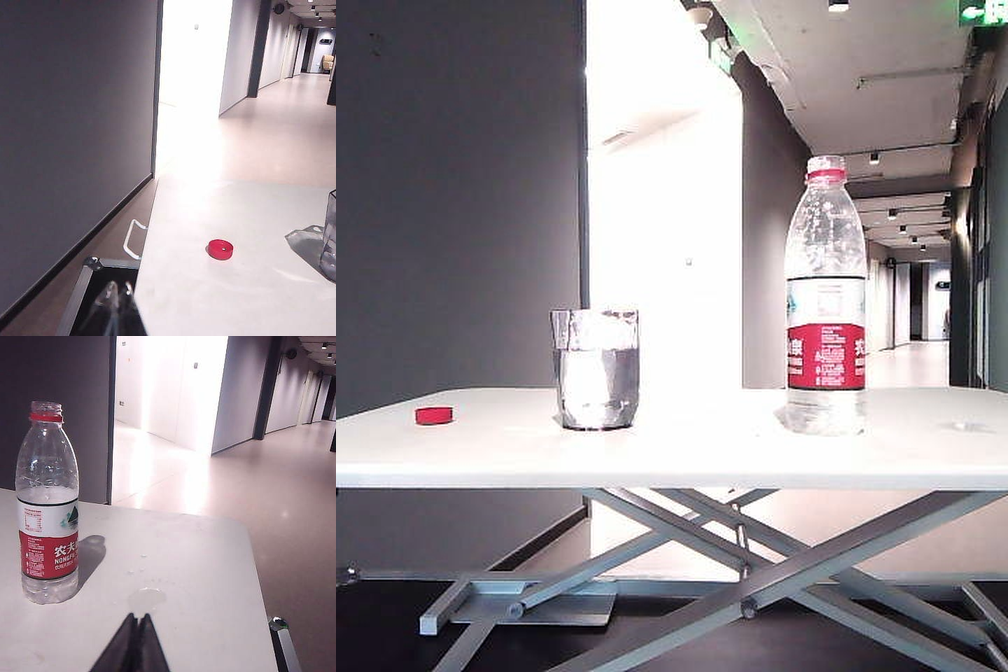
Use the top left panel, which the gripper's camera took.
1. How wide do my fingers need to spread to hold the red cap near [220, 249] in mm?
35 mm
